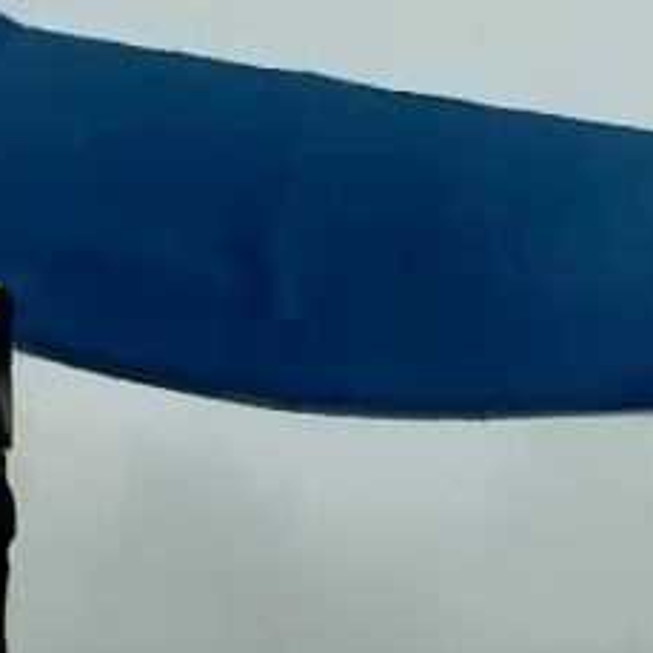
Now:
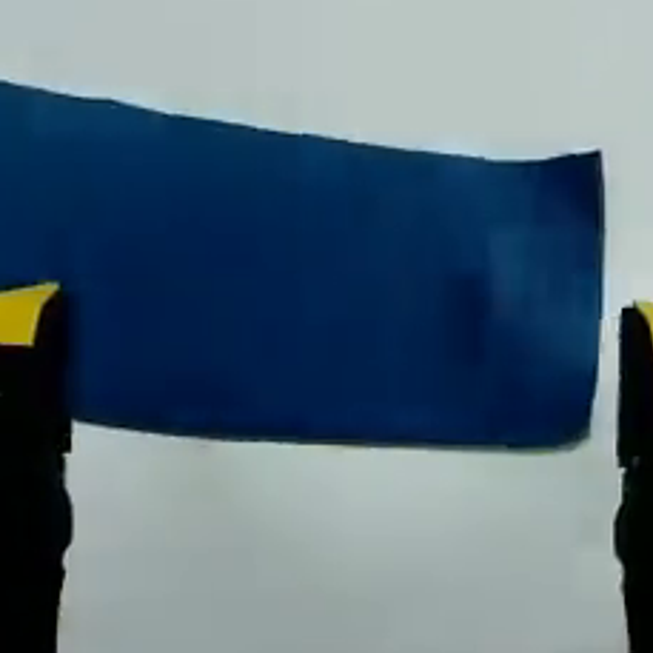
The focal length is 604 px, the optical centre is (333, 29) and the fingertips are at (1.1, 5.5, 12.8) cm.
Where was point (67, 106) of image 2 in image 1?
[238, 76]
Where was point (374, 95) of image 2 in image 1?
[524, 66]
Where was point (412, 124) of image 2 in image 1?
[579, 95]
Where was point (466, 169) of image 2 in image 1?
out of view
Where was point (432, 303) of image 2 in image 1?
[629, 278]
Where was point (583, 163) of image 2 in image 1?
out of view
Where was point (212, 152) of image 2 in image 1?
[393, 124]
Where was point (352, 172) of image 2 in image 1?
[545, 146]
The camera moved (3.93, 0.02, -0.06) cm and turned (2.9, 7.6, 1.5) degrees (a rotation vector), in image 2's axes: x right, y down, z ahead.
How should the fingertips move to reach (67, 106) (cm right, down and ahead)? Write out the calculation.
In image 1: (238, 76)
Lens distortion: too large to triangulate
Estimated depth ≈ 21.7 cm
Right of the camera ≈ -10.4 cm
Down from the camera ≈ 3.0 cm
Offset = (right, down, depth) - fingertips = (-10.4, 3.0, 21.7) - (1.1, 5.5, 12.8) = (-11.5, -2.5, 8.9) cm
If I closed now, would that point be between the fingertips? no
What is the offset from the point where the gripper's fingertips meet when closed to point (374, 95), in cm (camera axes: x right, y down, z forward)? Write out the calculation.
In image 1: (524, 66)
Lens distortion: too large to triangulate
Estimated depth ≈ 21.0 cm
Right of the camera = (x - centre x) × depth / focal length = (374 - 333) × 21.0 / 604 = 1.4 cm
Down from the camera = (y - centre y) × depth / focal length = (95 - 29) × 21.0 / 604 = 2.3 cm
Offset = (right, down, depth) - fingertips = (1.4, 2.3, 21.0) - (1.1, 5.5, 12.8) = (0.3, -3.2, 8.2) cm
If I closed now, would that point be between the fingertips? no
